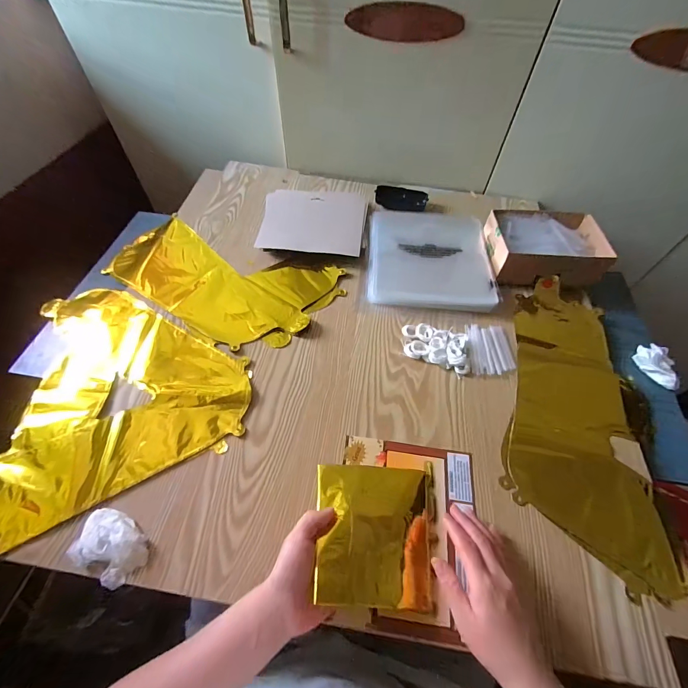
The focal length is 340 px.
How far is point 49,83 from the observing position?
2.961ft

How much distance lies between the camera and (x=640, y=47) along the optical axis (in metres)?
0.57

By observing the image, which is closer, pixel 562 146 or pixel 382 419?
pixel 382 419

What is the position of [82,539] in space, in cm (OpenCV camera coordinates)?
(-28.7, 21.4, 37.0)

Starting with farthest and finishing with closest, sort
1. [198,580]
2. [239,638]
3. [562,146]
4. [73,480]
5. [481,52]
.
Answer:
[562,146] > [481,52] > [73,480] > [198,580] > [239,638]

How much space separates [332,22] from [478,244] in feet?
1.55

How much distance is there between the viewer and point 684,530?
2.313 feet

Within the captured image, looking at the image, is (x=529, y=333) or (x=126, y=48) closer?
(x=529, y=333)

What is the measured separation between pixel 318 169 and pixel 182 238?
35.1 centimetres

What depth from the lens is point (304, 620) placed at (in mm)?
312

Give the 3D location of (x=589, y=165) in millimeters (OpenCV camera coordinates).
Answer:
(602, -438, 831)

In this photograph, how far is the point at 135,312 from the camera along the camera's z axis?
559mm

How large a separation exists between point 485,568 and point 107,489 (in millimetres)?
433

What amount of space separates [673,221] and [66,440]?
49.41 inches

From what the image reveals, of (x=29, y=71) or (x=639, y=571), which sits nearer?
(x=639, y=571)

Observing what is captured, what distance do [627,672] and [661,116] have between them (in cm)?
98.2

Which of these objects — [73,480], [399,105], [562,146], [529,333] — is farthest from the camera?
[562,146]

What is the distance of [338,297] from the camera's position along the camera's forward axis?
1.944ft

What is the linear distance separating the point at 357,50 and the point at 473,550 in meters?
0.82

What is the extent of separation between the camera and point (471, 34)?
1.968 feet

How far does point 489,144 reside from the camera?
0.72m

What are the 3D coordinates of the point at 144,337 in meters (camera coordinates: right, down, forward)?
(-0.315, -0.010, 0.534)

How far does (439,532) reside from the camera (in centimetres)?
39.1
